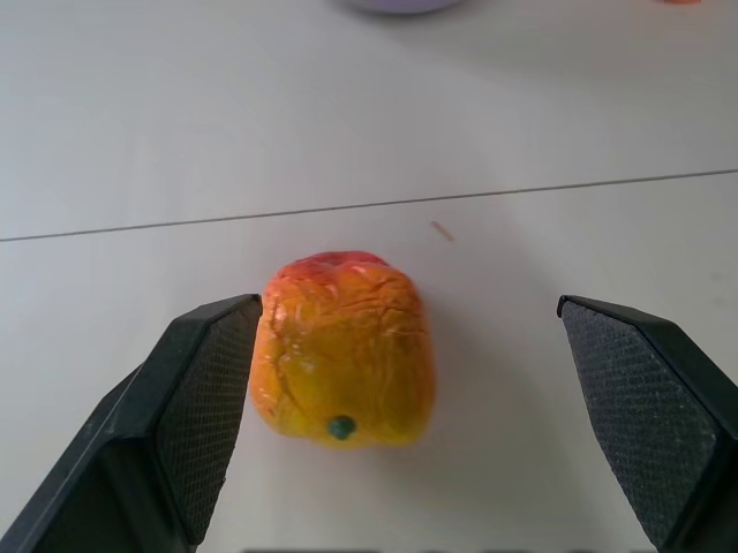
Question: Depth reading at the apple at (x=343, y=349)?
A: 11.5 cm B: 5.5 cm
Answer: A: 11.5 cm

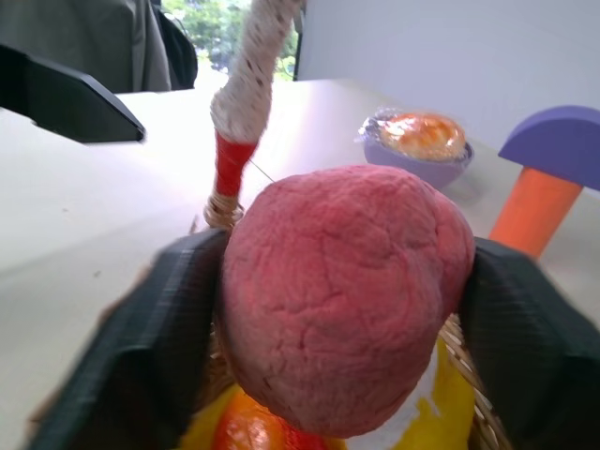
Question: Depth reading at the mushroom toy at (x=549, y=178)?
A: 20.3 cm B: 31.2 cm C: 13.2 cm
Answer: B: 31.2 cm

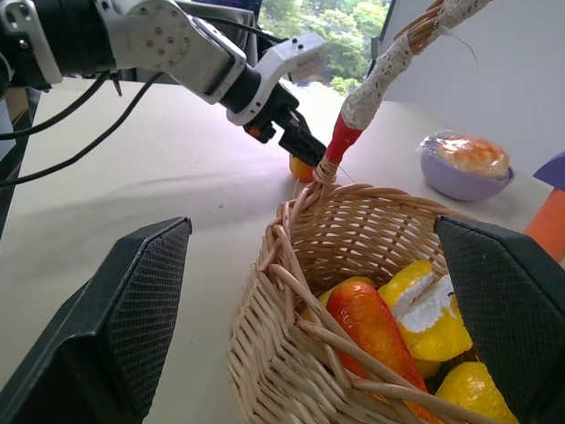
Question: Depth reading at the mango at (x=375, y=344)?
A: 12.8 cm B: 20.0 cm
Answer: B: 20.0 cm

